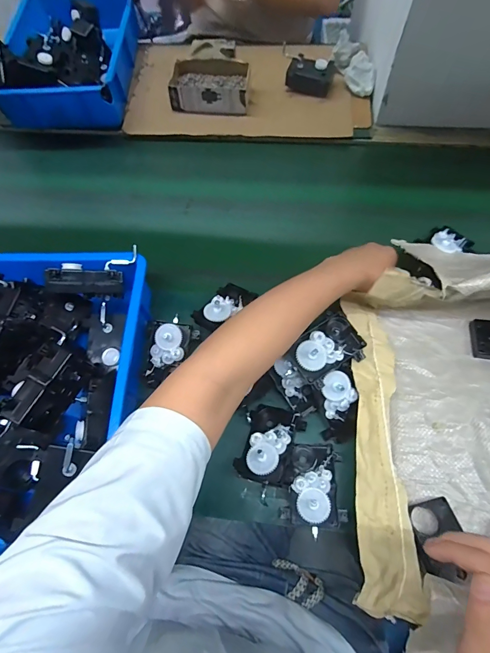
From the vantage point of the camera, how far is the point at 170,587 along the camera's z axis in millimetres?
491

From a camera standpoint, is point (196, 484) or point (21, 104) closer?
point (196, 484)

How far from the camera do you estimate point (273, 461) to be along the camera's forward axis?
1.460 feet

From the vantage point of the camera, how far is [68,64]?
766 mm

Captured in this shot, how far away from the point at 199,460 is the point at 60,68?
911 mm

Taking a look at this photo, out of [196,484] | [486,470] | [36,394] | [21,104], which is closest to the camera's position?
[196,484]

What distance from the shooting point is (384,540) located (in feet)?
1.320

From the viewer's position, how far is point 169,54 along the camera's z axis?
902mm

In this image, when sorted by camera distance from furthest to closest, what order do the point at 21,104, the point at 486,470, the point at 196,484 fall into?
the point at 21,104 > the point at 486,470 > the point at 196,484

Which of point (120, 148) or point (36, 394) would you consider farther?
point (120, 148)

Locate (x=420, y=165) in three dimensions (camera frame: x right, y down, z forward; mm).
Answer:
(355, -326, 709)

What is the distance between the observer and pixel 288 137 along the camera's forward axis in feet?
2.580

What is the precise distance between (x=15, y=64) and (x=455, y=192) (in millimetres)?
949

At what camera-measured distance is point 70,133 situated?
0.800 m

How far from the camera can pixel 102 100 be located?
2.479ft

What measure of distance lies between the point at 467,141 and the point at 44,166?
0.954m

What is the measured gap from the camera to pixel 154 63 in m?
0.911

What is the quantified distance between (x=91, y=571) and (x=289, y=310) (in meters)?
0.277

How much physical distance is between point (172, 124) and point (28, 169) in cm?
36.1

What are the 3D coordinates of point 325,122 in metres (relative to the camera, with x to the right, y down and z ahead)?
(0.182, -0.463, 0.792)

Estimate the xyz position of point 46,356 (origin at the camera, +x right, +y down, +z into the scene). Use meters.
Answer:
(-0.244, 0.037, 0.429)

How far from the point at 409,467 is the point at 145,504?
1.278ft

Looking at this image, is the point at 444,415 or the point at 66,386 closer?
the point at 66,386
